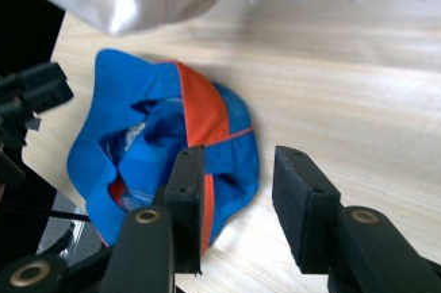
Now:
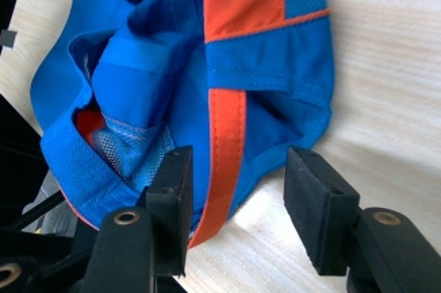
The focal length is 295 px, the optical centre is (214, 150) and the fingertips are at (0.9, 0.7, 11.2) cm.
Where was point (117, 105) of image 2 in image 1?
[137, 182]
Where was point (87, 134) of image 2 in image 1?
[117, 199]
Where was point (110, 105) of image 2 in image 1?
[133, 182]
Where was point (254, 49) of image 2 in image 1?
[215, 151]
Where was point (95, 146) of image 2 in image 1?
[122, 206]
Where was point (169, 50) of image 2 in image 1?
[168, 149]
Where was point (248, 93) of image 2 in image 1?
[213, 175]
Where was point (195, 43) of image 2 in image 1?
[182, 142]
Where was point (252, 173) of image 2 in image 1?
[221, 216]
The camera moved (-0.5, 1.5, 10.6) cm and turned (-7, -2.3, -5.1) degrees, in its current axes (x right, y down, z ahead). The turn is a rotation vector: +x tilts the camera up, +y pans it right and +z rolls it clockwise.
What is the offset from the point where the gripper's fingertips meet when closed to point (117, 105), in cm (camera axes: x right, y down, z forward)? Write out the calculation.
Match in image 1: (137, 182)
Lens distortion: small
Corrected for the turn = (137, 182) rotated by (7, 2.3, 5.1) degrees = (149, 139)
Parallax in y = 139 − 105 = 34 px
Pixels from centre = 139 − 150 = -11 px
Depth = (focal length × move down − pixels from centre × move ahead) ÷ parallax = (295 × 1.5 − (-11) × 10.6) ÷ 34 = (442.5 − (-116.6)) ÷ 34 = 559.1 ÷ 34 = 16.4 cm
Right of the camera = (x − centre x) × depth ÷ focal length = (117 − 214) × 16.4 ÷ 295 = -5.4 cm
Down from the camera = (y − centre y) × depth ÷ focal length = (105 − 150) × 16.4 ÷ 295 = -2.5 cm
Offset = (right, down, depth) − fingertips = (-5.4, -2.5, 16.4) − (0.9, 0.7, 11.2) = (-6.3, -3.2, 5.2) cm
Between the fingers? no
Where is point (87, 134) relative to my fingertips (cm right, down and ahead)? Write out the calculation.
Match in image 1: (117, 199)
Lens distortion: small
Corrected for the turn = (117, 199) rotated by (7, 2.3, 5.1) degrees = (129, 154)
Parallax in x = 129 − 87 = 42 px
Pixels from centre = 129 − 214 = -85 px
Depth = (focal length × move right − pixels from centre × move ahead) ÷ parallax = (295 × (-0.5) − (-85) × 10.6) ÷ 42 = (-147.5 − (-901)) ÷ 42 = 753.5 ÷ 42 = 17.9 cm
Right of the camera = (x − centre x) × depth ÷ focal length = (87 − 214) × 17.9 ÷ 295 = -7.7 cm
Down from the camera = (y − centre y) × depth ÷ focal length = (134 − 150) × 17.9 ÷ 295 = -1.0 cm
Offset = (right, down, depth) − fingertips = (-7.7, -1.0, 17.9) − (0.9, 0.7, 11.2) = (-8.6, -1.7, 6.7) cm
Between the fingers? no
